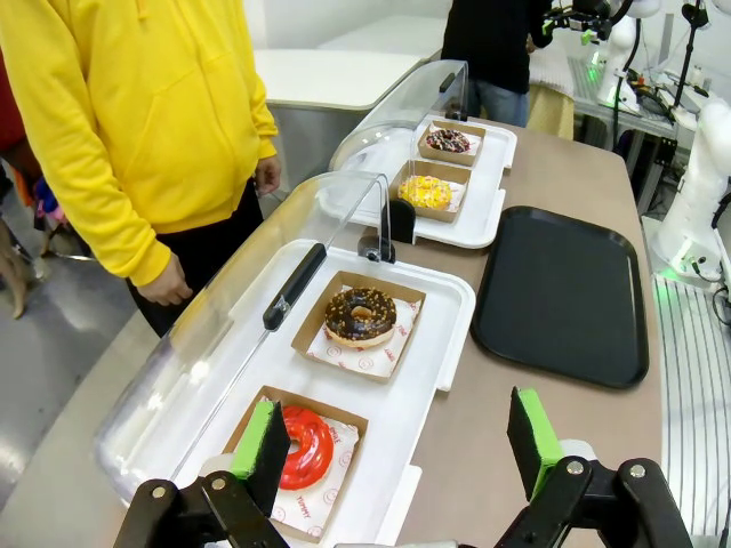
To pick up the chocolate donut located at (359, 314), how wide is it across? 9cm
how far is the white paper located at (377, 362) from the black tray located at (560, 311) in real life 28cm
